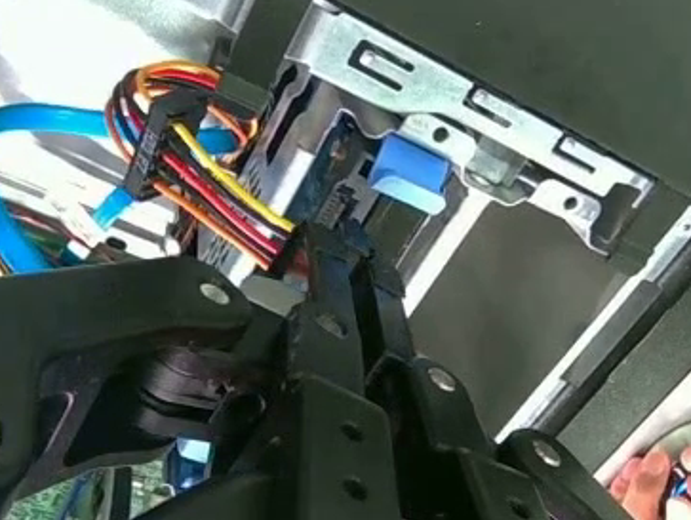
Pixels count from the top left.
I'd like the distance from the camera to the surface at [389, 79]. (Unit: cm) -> 14.4
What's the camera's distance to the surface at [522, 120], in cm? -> 15.2
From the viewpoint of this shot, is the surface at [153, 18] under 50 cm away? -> Yes
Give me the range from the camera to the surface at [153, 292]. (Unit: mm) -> 100
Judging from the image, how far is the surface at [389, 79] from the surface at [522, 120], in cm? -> 2.8
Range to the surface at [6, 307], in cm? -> 8.2
